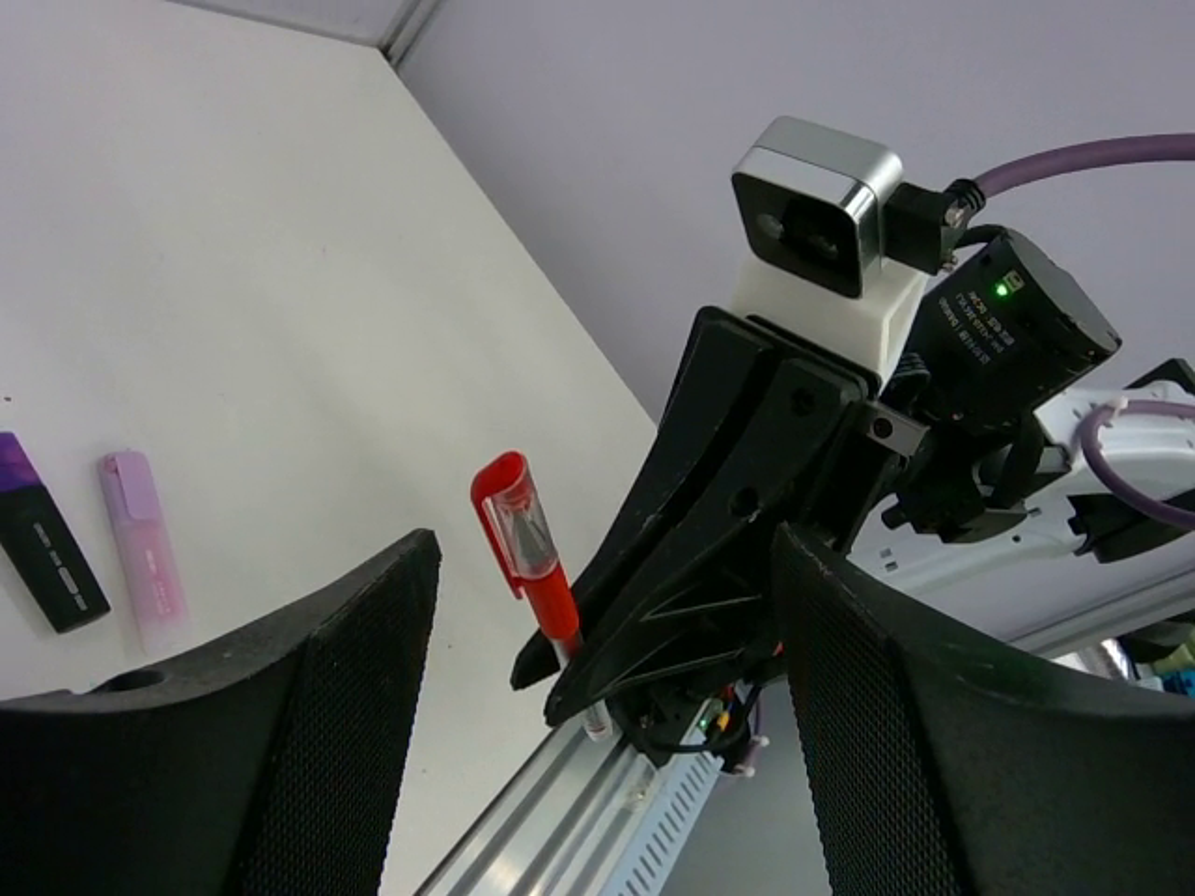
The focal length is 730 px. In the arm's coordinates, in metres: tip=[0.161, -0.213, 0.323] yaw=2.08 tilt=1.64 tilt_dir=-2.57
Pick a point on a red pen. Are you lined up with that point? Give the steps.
Red pen: pixel (505, 493)
Going straight down, the gripper lands at: (132, 879)
Gap right in the picture ≈ -0.019 m, after correcting for the viewing angle (in raw pixels, the point is right of the landing spot)
Gap up in the picture ≈ 0.006 m
Picture right, in the arm's axes = (cos(yaw), sin(yaw)) = (cos(2.08), sin(2.08)) = (-0.487, 0.873)
Picture up, in the arm's axes = (-sin(yaw), cos(yaw)) = (-0.873, -0.487)
Move = gap right × picture right + gap up × picture up = -0.019 × (-0.487, 0.873) + 0.006 × (-0.873, -0.487) = (0.004, -0.020) m
Target = tip + move = (0.161, -0.213) + (0.004, -0.020) = (0.165, -0.233) m
Distance to move = √(0.004² + (-0.020)²) = 0.02040 m
Lined up (within 0.02 m)? 0.02040 ≥ 0.02, so no
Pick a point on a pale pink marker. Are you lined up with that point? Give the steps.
Pale pink marker: pixel (131, 495)
Going straight down, the gripper lands at: (132, 879)
Gap right in the picture ≈ -0.078 m
Gap up in the picture ≈ 0.165 m
Picture right, in the arm's axes = (cos(yaw), sin(yaw)) = (cos(2.08), sin(2.08)) = (-0.487, 0.873)
Picture up, in the arm's axes = (-sin(yaw), cos(yaw)) = (-0.873, -0.487)
Move = gap right × picture right + gap up × picture up = -0.078 × (-0.487, 0.873) + 0.165 × (-0.873, -0.487) = (-0.106, -0.148) m
Target = tip + move = (0.161, -0.213) + (-0.106, -0.148) = (0.055, -0.361) m
Distance to move = √((-0.106)² + (-0.148)²) = 0.182 m
Lined up (within 0.02 m)? 0.182 ≥ 0.02, so no
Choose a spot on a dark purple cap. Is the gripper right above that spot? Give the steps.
Dark purple cap: pixel (19, 475)
Going straight down, the gripper lands at: (132, 879)
Gap right in the picture ≈ -0.125 m
Gap up in the picture ≈ 0.152 m
Picture right, in the arm's axes = (cos(yaw), sin(yaw)) = (cos(2.08), sin(2.08)) = (-0.487, 0.873)
Picture up, in the arm's axes = (-sin(yaw), cos(yaw)) = (-0.873, -0.487)
Move = gap right × picture right + gap up × picture up = -0.125 × (-0.487, 0.873) + 0.152 × (-0.873, -0.487) = (-0.072, -0.183) m
Target = tip + move = (0.161, -0.213) + (-0.072, -0.183) = (0.089, -0.396) m
Distance to move = √((-0.072)² + (-0.183)²) = 0.197 m
Lined up (within 0.02 m)? 0.197 ≥ 0.02, so no
